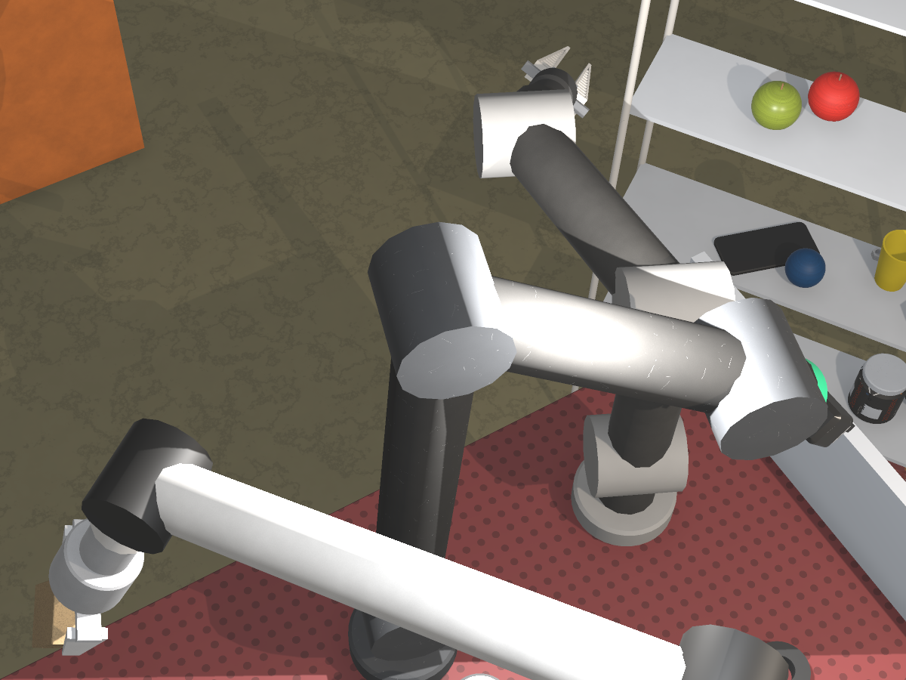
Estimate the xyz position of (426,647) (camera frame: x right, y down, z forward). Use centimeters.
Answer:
(-2.8, 32.6, 152.6)

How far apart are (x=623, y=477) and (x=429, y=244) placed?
1.930ft

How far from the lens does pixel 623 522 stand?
1685mm

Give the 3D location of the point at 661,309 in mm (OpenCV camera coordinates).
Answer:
(199, -29, 1370)

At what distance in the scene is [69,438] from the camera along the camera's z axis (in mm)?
2787

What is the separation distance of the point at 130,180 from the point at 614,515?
181.6 cm

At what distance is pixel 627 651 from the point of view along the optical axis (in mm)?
937

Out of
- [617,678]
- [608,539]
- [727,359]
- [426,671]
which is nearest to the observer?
[617,678]

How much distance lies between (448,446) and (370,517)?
0.515 metres

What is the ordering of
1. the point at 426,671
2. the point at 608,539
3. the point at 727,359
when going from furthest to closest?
the point at 608,539 > the point at 426,671 > the point at 727,359

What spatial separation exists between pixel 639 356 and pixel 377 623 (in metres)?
0.494

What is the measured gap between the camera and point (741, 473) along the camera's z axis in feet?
5.801

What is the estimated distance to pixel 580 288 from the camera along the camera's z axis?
303.4cm

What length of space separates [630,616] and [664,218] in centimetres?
89.8

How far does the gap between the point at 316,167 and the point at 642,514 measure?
5.603 feet

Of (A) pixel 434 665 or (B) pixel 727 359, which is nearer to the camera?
(B) pixel 727 359

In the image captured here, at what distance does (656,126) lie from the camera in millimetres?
3309

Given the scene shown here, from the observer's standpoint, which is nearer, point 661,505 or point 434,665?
point 434,665

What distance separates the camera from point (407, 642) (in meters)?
1.502

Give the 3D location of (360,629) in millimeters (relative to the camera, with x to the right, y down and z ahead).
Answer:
(-103, 321, 1598)

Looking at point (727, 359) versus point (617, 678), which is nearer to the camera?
point (617, 678)

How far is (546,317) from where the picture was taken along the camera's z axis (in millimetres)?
1115

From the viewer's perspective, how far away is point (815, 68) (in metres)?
3.434
